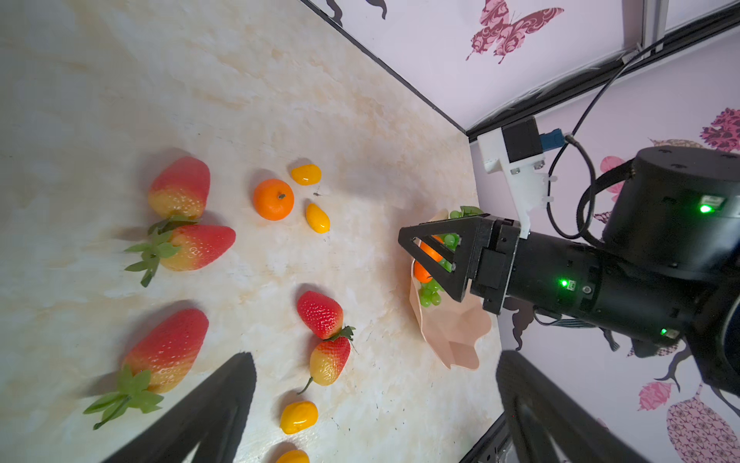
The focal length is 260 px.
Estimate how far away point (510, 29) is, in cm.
55.8
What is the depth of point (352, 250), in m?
0.372
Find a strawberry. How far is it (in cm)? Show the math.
Position in the image: (158, 362)
Edge pixels: (127, 354), (171, 388)
Apparent span = sqrt((171 - 127)**2 + (388 - 354)**2) = 56 px
Real span ~ 3.7 cm
Depth = focal length * real span / apparent span = 260 * 3.7 / 56 = 17.2 cm
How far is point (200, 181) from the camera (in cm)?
22.6
